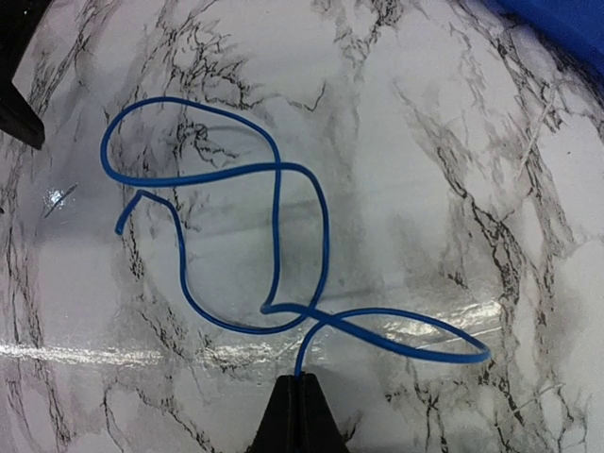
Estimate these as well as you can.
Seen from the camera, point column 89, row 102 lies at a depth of 16 cm.
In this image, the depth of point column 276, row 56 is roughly 14 cm.
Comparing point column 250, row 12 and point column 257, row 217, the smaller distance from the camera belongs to point column 257, row 217.
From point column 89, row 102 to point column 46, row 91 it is 7 cm.
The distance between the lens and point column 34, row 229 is 14 cm.
